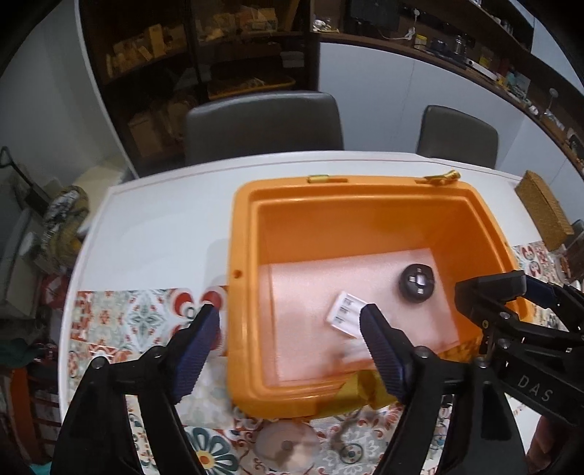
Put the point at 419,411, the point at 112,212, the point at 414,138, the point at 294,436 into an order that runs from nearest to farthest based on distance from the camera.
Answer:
the point at 419,411 < the point at 294,436 < the point at 112,212 < the point at 414,138

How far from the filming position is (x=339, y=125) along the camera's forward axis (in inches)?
19.05

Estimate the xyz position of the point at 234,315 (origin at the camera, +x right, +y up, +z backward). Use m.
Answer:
(-0.036, -0.044, -0.140)

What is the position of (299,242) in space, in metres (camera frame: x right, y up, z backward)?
(0.012, 0.007, -0.268)

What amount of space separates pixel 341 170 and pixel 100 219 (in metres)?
0.566

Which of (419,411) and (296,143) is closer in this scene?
(419,411)

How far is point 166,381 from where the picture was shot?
0.197ft

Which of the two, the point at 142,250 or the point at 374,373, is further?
the point at 142,250

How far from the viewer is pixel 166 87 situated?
33.90 inches

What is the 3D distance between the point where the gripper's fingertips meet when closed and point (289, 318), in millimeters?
151

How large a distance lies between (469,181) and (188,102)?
3.483ft

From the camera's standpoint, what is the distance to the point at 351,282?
0.294 meters

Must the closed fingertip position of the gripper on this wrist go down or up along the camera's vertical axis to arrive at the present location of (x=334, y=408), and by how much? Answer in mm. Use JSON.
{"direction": "down", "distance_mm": 58}

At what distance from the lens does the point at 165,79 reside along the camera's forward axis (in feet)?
2.983

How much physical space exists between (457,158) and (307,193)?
1.975ft

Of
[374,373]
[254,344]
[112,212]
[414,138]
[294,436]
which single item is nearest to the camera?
[374,373]

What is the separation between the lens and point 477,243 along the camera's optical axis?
0.206 metres

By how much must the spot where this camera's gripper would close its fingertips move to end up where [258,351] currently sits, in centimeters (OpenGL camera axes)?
(-2.0, -3.3, -0.6)

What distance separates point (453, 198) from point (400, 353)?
0.239 m

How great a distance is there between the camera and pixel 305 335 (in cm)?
26.1

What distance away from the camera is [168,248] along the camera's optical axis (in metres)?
0.344

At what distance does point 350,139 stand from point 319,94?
462 millimetres

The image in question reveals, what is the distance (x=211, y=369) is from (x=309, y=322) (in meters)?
0.141

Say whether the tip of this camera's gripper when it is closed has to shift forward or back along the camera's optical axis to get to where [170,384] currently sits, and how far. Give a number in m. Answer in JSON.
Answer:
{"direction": "back", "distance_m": 0.071}

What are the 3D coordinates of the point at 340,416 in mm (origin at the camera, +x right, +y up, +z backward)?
(62, -202, -210)

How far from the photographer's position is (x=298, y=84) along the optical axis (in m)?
0.782

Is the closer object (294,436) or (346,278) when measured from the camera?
(294,436)
